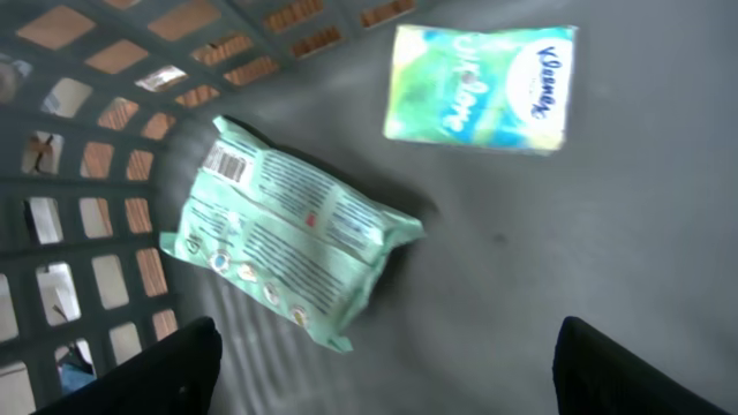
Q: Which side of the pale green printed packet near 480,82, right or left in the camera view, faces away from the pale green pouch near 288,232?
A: right
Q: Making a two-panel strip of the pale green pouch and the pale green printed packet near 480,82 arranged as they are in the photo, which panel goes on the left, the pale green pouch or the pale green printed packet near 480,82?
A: the pale green pouch
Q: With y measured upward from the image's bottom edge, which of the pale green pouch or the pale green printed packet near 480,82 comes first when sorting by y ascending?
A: the pale green pouch
